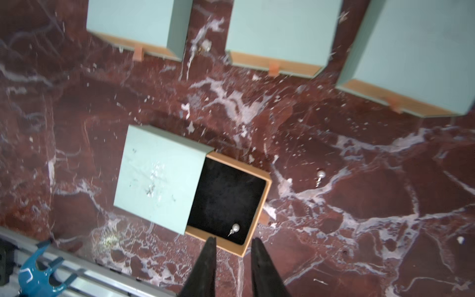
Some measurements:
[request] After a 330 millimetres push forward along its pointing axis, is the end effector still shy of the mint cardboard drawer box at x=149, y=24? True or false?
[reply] False.
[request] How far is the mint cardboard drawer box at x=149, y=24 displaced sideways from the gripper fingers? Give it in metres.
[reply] Left: 0.083 metres.
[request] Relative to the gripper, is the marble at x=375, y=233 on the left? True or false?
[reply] False.
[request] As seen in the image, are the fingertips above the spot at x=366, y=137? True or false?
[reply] False.
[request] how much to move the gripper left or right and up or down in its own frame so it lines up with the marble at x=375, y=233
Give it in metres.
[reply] Right: 0.163 metres, down: 0.078 metres.
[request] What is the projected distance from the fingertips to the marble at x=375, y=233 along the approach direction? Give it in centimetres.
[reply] 7.0 centimetres.
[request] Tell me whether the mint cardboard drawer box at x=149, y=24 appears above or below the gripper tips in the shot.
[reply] Above.
